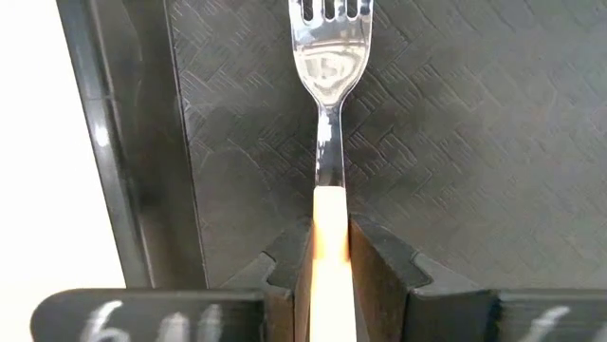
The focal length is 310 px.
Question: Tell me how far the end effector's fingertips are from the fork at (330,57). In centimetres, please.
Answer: 6

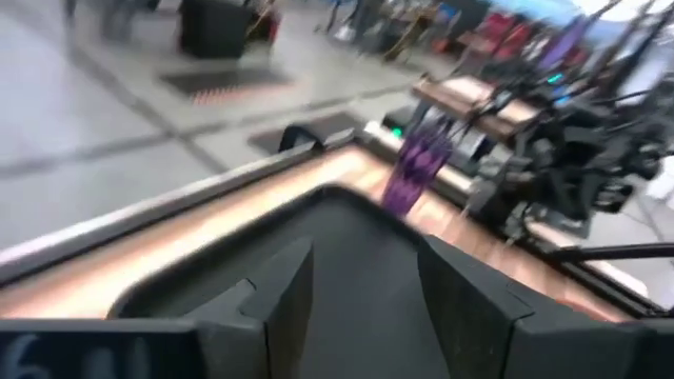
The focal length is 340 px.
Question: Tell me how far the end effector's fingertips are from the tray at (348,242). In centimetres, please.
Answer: 43

